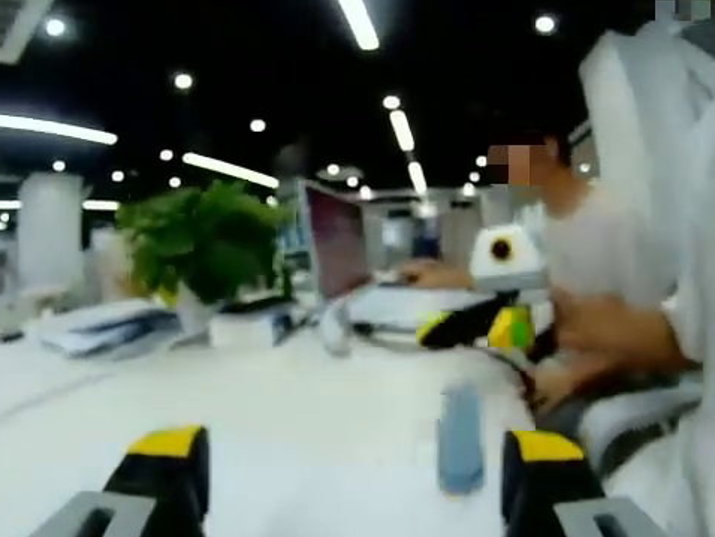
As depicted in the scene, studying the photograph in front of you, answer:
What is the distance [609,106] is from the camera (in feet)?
5.813

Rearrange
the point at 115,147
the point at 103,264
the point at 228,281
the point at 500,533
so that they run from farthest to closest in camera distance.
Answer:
the point at 115,147 → the point at 103,264 → the point at 228,281 → the point at 500,533

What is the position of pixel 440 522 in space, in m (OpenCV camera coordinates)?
(0.043, 0.133, 0.124)

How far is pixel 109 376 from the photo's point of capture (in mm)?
311

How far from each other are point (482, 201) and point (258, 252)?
217.37 inches

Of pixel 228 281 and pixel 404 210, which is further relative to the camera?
pixel 404 210

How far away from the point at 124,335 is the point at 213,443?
1.183 ft

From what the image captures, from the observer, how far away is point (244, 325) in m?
0.436

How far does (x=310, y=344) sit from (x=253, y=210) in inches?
9.21

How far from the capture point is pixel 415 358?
38.8 centimetres

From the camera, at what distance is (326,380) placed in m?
0.331

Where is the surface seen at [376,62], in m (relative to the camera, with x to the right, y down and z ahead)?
(0.178, -2.208, 2.897)

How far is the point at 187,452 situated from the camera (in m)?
0.080

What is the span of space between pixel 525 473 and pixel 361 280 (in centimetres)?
70.5

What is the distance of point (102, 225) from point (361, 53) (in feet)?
15.567

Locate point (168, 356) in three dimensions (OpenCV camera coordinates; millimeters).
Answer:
(-282, 126, 401)

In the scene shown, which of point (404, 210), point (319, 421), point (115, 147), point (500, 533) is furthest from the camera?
point (404, 210)

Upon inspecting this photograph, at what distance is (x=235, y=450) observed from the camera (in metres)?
0.196

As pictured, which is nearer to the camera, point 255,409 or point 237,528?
point 237,528

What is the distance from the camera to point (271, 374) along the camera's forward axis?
0.349 metres

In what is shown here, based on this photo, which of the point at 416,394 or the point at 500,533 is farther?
the point at 416,394

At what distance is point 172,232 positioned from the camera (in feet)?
1.363

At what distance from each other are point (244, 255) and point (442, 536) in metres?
0.429
